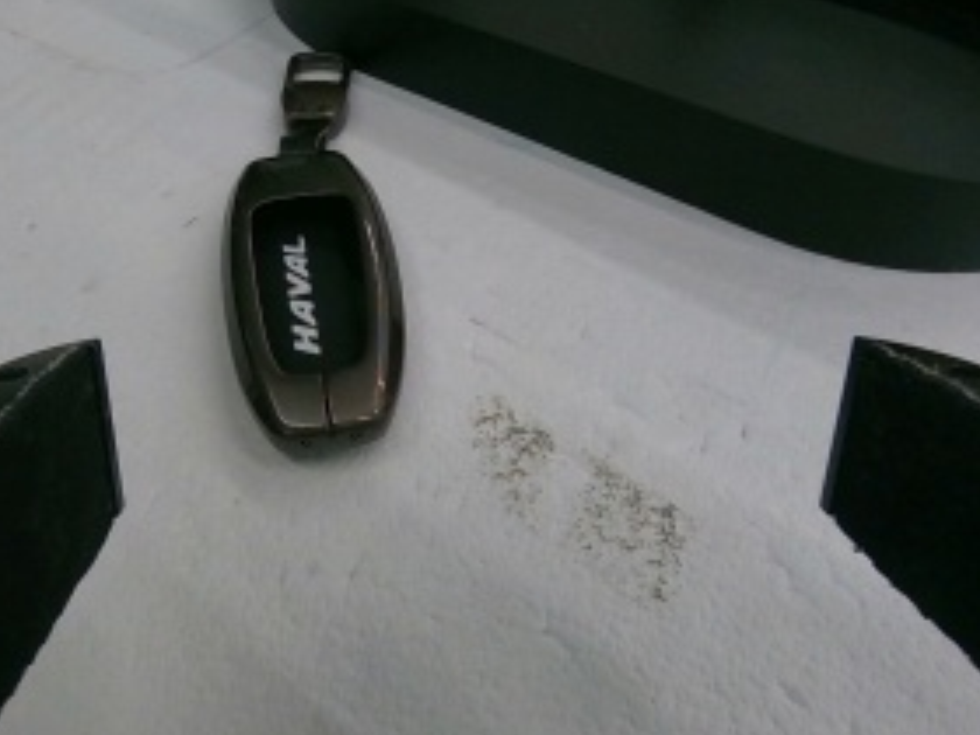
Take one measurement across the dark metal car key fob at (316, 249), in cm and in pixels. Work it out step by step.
Physical size ≈ 3.8 cm
Opposite edges: (227, 262), (386, 239)
Size in pixels = √((386 − 227)² + (262 − 239)²) = 161 px
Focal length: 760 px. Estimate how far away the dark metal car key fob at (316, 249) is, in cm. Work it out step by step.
Distance = focal length × physical size ÷ size in pixels = 760 × 3.8 ÷ 161 = 17.9 cm
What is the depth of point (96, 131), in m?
0.24
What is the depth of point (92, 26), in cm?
27.7
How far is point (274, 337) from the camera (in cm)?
16.7
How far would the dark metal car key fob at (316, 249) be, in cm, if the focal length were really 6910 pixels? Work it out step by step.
Distance = focal length × physical size ÷ size in pixels = 6910 × 3.8 ÷ 161 = 163.1 cm
